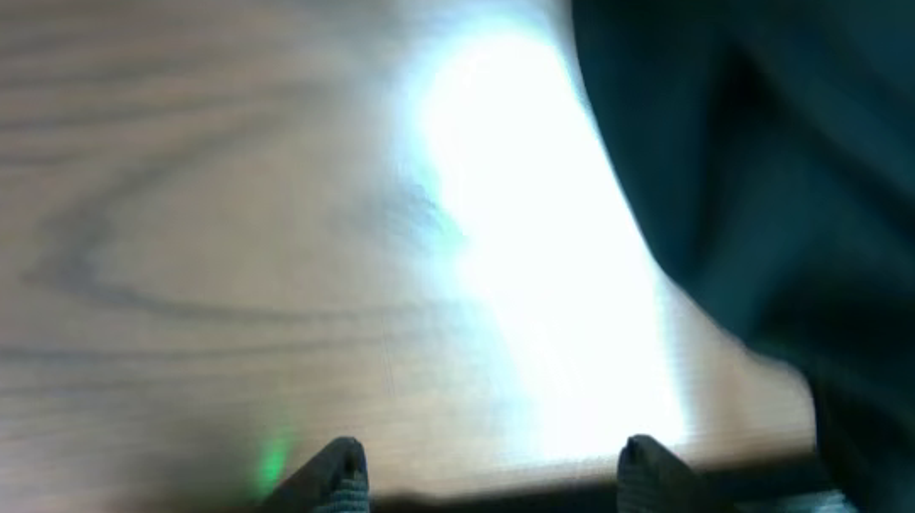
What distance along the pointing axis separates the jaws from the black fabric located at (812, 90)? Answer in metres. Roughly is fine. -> 0.07
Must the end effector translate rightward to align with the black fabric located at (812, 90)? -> yes
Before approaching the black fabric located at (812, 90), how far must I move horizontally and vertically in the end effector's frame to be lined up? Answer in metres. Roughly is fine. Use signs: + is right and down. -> 0.08, -0.05
